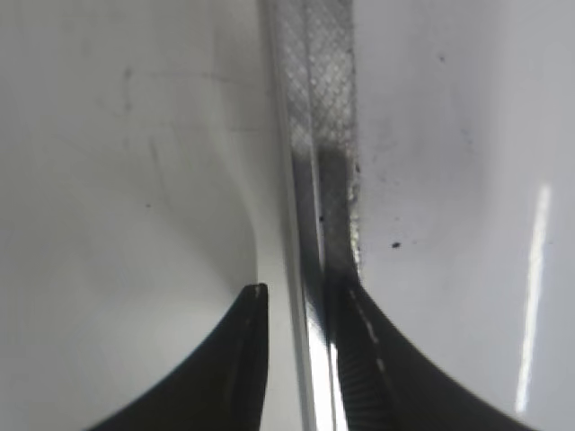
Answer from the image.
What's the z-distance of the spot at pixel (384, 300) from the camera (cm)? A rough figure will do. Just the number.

13

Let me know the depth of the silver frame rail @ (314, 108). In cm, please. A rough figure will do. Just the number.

10

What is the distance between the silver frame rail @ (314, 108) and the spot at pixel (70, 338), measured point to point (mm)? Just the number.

92

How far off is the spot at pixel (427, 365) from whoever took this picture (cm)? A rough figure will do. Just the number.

8

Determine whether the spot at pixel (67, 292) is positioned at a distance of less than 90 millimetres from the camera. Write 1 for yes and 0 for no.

0

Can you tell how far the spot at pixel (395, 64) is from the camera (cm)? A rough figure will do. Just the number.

10

